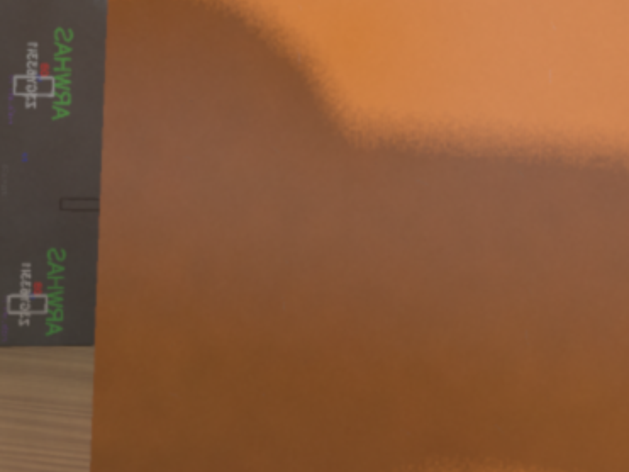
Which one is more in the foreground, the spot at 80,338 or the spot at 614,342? spot at 614,342
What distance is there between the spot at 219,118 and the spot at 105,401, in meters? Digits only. 0.089
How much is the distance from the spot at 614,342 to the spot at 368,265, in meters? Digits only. 0.068
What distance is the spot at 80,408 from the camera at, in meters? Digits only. 0.745
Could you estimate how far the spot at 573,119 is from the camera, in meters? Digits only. 0.431
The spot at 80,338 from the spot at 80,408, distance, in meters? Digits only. 0.117
